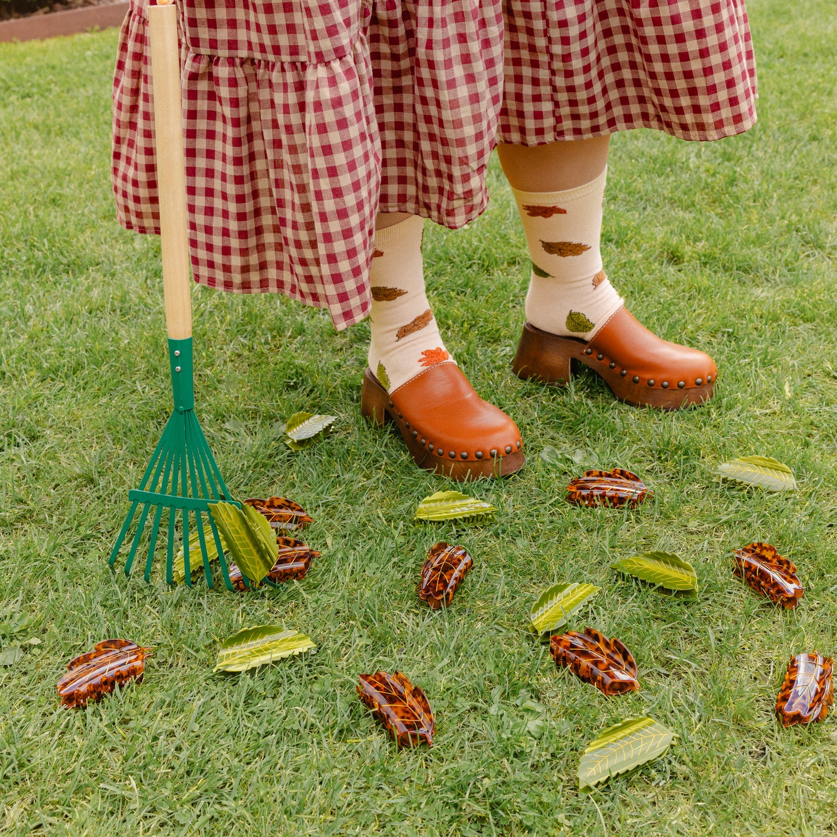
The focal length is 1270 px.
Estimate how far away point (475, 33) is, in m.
1.192
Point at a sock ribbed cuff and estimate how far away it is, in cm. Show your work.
Location: (562, 194)
Opposite edges: (517, 201), (606, 182)
Size in pixels = sqrt((606 - 517)^2 + (201 - 182)^2) = 91 px
Real size: about 10.1 cm
Depth = focal length * real size / size in pixels = 1270 * 10.1 / 91 = 141.0 cm
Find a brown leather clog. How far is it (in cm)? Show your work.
Location: (622, 362)
Opposite edges: (518, 346), (716, 379)
Size in pixels = sqrt((716 - 518)^2 + (379 - 346)^2) = 201 px
Real size: about 23.4 cm
Depth = focal length * real size / size in pixels = 1270 * 23.4 / 201 = 147.9 cm
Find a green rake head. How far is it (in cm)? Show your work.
Location: (176, 483)
Opposite edges: (169, 583), (189, 337)
Size in pixels = sqrt((189 - 169)^2 + (583 - 337)^2) = 247 px
Real size: about 24.0 cm
Depth = focal length * real size / size in pixels = 1270 * 24.0 / 247 = 123.4 cm
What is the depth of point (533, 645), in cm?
119.8
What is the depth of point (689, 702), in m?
1.148
